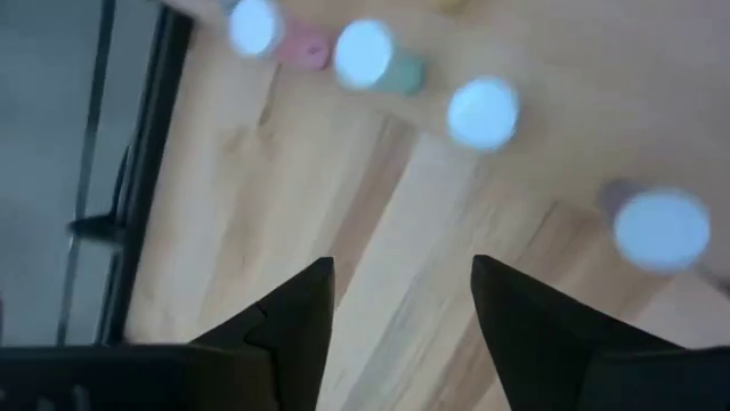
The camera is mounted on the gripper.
estimated depth of the white cap at [483, 113]: 14 centimetres
